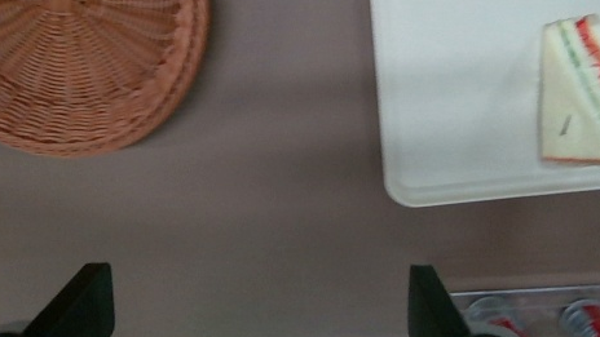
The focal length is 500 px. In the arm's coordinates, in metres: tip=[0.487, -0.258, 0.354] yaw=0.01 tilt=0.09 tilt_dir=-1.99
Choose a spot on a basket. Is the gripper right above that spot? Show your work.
Basket: at (47, 7)
Where the gripper would land: (301, 74)
Error right in the picture ≈ -0.242 m
Error up in the picture ≈ 0.071 m
Picture right, in the arm's axes = (cos(yaw), sin(yaw)) = (cos(0.01), sin(0.01)) = (1.000, 0.010)
Picture up, in the arm's axes = (-sin(yaw), cos(yaw)) = (-0.010, 1.000)
Move = error right × picture right + error up × picture up = -0.242 × (1.000, 0.010) + 0.071 × (-0.010, 1.000) = (-0.243, 0.069) m
Goal = tip + move = (0.487, -0.258) + (-0.243, 0.069) = (0.244, -0.189) m
Distance to move = √((-0.243)² + 0.069²) = 0.253 m
Lined up (within 0.02 m)? 0.253 ≥ 0.02, so no
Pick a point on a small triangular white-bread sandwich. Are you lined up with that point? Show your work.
Small triangular white-bread sandwich: at (590, 122)
Where the gripper would land: (301, 74)
Error right in the picture ≈ 0.253 m
Error up in the picture ≈ -0.030 m
Picture right, in the arm's axes = (cos(yaw), sin(yaw)) = (cos(0.01), sin(0.01)) = (1.000, 0.010)
Picture up, in the arm's axes = (-sin(yaw), cos(yaw)) = (-0.010, 1.000)
Move = error right × picture right + error up × picture up = 0.253 × (1.000, 0.010) + (-0.030) × (-0.010, 1.000) = (0.253, -0.027) m
Goal = tip + move = (0.487, -0.258) + (0.253, -0.027) = (0.740, -0.285) m
Distance to move = √(0.253² + (-0.027)²) = 0.254 m
Lined up (within 0.02 m)? 0.254 ≥ 0.02, so no
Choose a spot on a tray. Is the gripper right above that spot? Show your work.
Tray: at (460, 7)
Where the gripper would land: (301, 74)
Error right in the picture ≈ 0.154 m
Error up in the picture ≈ 0.065 m
Picture right, in the arm's axes = (cos(yaw), sin(yaw)) = (cos(0.01), sin(0.01)) = (1.000, 0.010)
Picture up, in the arm's axes = (-sin(yaw), cos(yaw)) = (-0.010, 1.000)
Move = error right × picture right + error up × picture up = 0.154 × (1.000, 0.010) + 0.065 × (-0.010, 1.000) = (0.153, 0.067) m
Goal = tip + move = (0.487, -0.258) + (0.153, 0.067) = (0.640, -0.191) m
Distance to move = √(0.153² + 0.067²) = 0.167 m
Lined up (within 0.02 m)? 0.167 ≥ 0.02, so no
